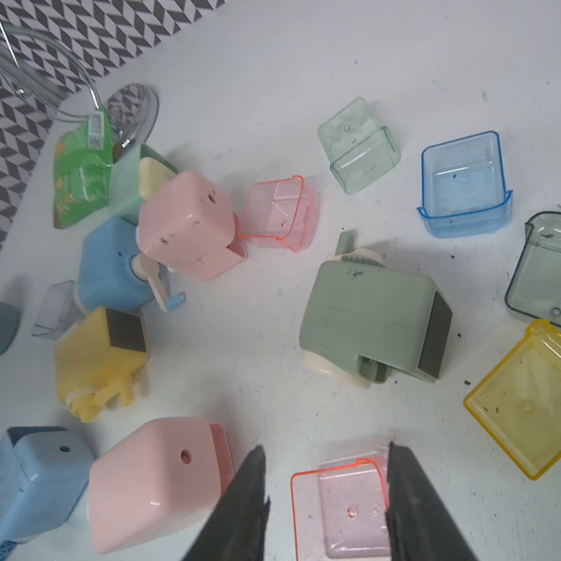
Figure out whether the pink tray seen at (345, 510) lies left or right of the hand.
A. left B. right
B. right

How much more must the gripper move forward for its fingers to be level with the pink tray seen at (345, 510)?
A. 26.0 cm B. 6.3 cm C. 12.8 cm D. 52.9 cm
B. 6.3 cm

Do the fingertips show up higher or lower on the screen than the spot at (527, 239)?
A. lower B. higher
A. lower

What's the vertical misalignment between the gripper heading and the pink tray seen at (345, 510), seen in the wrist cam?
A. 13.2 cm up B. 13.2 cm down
B. 13.2 cm down

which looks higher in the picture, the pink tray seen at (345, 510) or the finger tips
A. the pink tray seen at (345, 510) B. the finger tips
B. the finger tips

